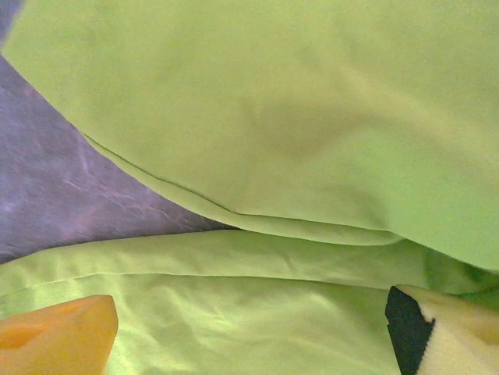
Vertically, in the gripper's view, how far is the green cloth located at column 333, row 123 from the jaws' center line? No need to be exact.
Answer:
Up by 44 millimetres
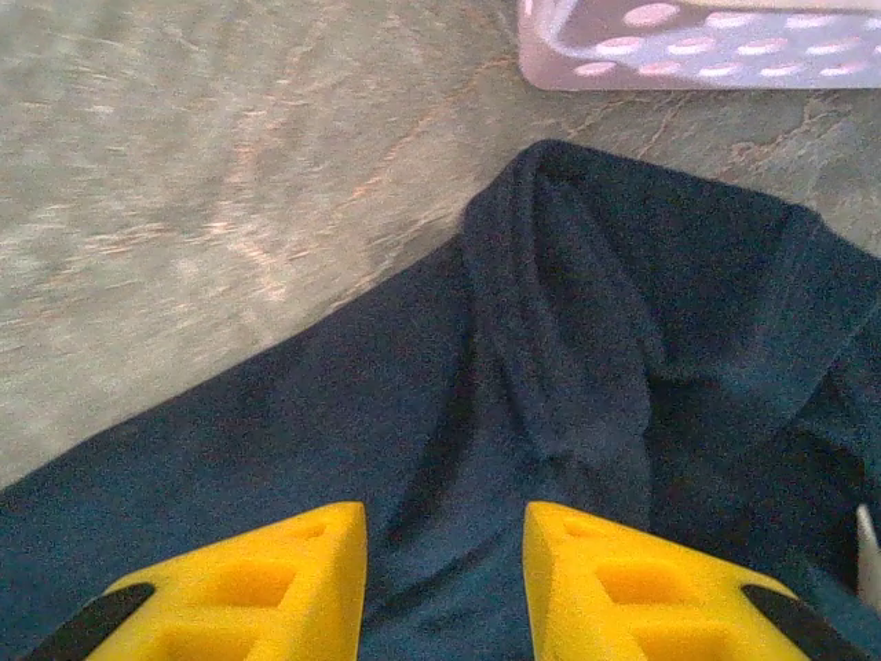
Vertically, in the gripper's view, how far is the navy cloth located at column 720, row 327 from the jaws' center line? No need to be exact.
Answer:
Up by 13 millimetres
